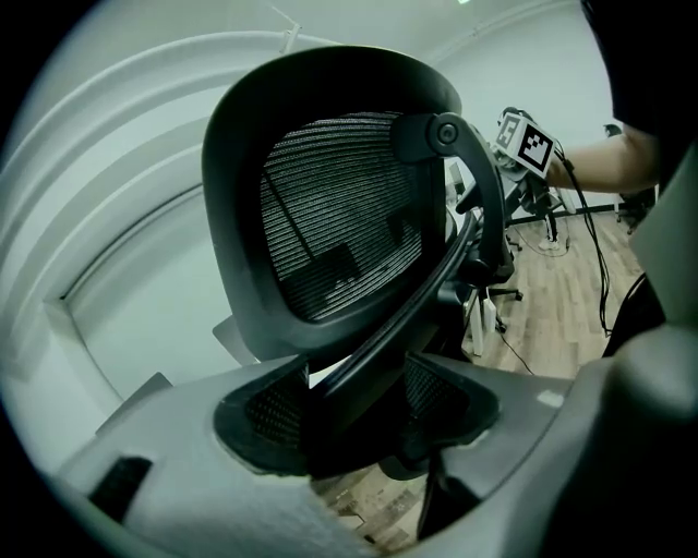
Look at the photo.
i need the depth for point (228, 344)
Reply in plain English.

Somewhere near 22.5 inches.

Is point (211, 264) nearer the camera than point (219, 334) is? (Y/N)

N.

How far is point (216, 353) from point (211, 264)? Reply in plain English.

Roughly 20.1 inches in a straight line.

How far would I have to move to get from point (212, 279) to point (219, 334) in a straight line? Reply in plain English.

approx 15.1 inches

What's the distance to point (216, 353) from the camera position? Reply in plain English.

Estimated at 28.9 inches.

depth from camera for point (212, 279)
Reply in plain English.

About 29.9 inches from the camera.

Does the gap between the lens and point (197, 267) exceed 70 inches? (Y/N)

N.

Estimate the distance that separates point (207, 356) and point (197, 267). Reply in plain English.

Roughly 20.1 inches in a straight line.

